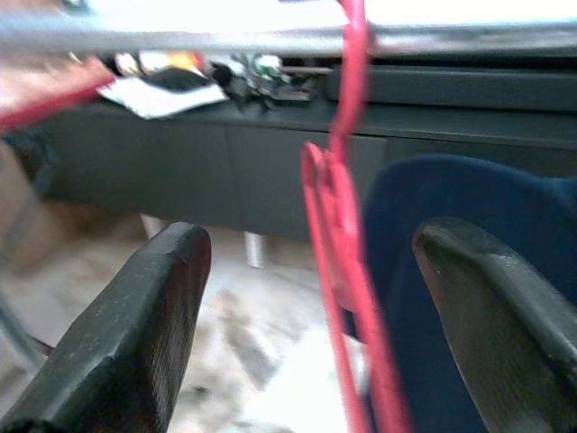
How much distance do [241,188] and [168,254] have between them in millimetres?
886

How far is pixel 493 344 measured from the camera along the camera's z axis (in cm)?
6.8

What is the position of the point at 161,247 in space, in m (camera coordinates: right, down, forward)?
(-0.027, 0.007, 0.076)

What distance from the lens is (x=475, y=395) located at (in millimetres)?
75

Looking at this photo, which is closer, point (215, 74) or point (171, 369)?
point (171, 369)

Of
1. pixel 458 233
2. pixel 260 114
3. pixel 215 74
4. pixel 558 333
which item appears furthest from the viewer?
pixel 215 74

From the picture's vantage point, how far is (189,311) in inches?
3.18

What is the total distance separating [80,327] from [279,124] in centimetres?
81.2

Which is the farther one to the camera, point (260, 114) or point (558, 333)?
point (260, 114)

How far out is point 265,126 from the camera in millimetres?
841

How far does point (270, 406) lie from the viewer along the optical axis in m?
0.872

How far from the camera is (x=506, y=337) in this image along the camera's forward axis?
0.213 ft

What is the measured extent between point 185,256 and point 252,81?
0.997 meters

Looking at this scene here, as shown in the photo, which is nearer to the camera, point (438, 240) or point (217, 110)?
point (438, 240)

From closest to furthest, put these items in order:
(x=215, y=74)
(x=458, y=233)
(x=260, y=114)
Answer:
(x=458, y=233) → (x=260, y=114) → (x=215, y=74)

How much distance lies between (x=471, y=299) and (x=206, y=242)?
0.211ft

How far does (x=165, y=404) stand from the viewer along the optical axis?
0.068 m

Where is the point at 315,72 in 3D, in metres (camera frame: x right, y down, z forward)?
(0.059, -0.367, 0.936)

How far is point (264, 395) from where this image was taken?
2.937 feet

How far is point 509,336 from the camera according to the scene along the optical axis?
0.064 metres

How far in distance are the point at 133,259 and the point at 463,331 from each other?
70 millimetres

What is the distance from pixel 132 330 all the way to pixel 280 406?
0.923 metres

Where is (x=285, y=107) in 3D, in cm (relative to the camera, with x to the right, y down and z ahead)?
(-1.7, -26.6, 90.1)
